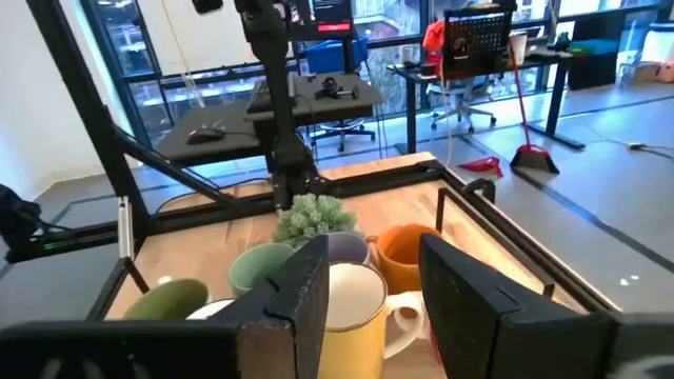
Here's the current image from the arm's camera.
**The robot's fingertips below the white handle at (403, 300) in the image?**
No

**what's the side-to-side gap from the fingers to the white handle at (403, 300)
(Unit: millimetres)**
52 mm to the right

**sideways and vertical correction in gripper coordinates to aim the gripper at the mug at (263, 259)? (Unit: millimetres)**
117 mm to the left; 189 mm down

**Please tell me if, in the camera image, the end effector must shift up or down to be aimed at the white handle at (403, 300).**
Down

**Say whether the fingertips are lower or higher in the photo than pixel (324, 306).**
Higher

